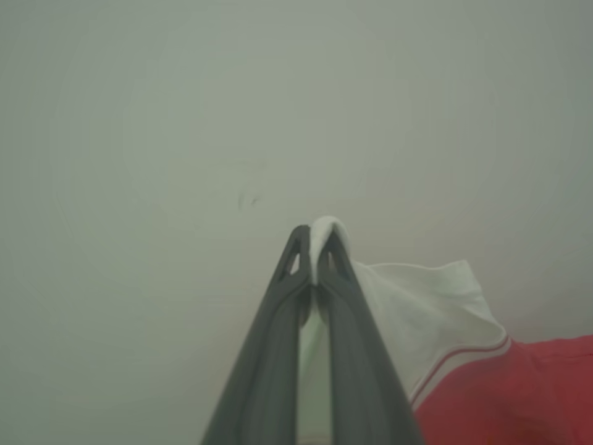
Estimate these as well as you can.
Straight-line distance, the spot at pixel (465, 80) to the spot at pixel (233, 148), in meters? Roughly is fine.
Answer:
roughly 0.22 m
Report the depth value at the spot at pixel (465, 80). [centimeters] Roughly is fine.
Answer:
Looks like 26 cm.
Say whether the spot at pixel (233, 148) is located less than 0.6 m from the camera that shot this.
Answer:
Yep.
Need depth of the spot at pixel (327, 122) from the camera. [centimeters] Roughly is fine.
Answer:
The depth is 26 cm.
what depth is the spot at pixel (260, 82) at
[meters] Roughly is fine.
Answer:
That's 0.25 m.
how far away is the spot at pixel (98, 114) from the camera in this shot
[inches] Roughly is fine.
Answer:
Around 10 in.
